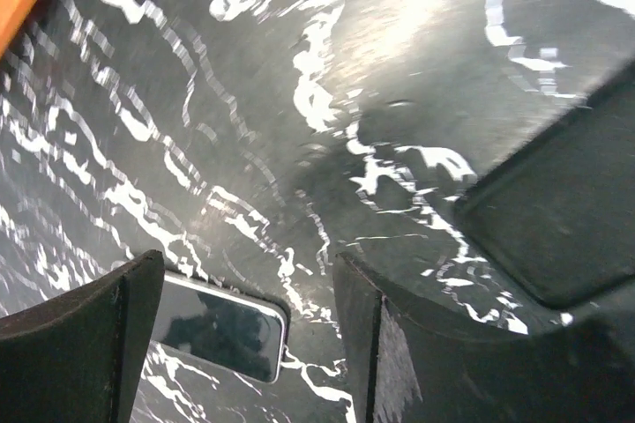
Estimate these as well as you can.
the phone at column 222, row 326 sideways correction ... left 2.4 centimetres
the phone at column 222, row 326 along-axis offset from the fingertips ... 3.7 centimetres
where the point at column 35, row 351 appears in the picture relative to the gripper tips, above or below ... below
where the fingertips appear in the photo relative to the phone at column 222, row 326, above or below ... above
